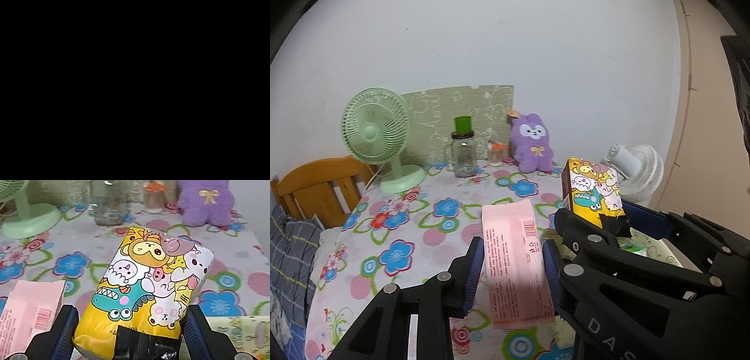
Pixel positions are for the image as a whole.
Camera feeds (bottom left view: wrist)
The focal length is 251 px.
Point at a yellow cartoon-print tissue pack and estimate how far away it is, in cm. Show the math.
Position in the image: (148, 290)
Opposite edges: (97, 287), (184, 315)
Apparent size = sqrt((184 - 97)^2 + (315 - 287)^2) = 91 px
Physical size ≈ 4.3 cm
Depth = focal length * physical size / apparent size = 251 * 4.3 / 91 = 11.9 cm
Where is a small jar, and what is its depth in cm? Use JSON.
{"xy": [155, 196], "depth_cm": 61.2}
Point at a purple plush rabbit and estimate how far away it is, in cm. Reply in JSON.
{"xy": [206, 188], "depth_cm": 54.2}
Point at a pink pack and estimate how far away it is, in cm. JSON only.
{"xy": [29, 314], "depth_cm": 13.4}
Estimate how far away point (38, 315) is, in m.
0.133
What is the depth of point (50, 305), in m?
0.137
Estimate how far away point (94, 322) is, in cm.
10.8
